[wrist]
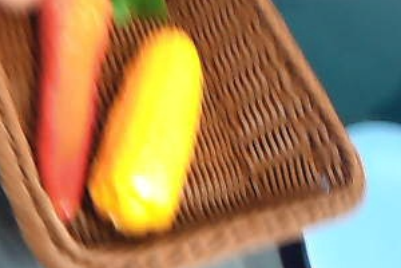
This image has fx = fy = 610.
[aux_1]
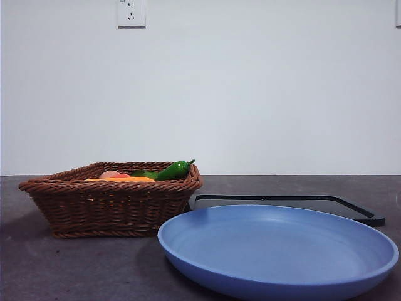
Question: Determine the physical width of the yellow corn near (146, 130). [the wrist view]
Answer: 5.0 centimetres

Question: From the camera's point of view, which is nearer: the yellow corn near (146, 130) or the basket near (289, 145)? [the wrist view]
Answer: The yellow corn

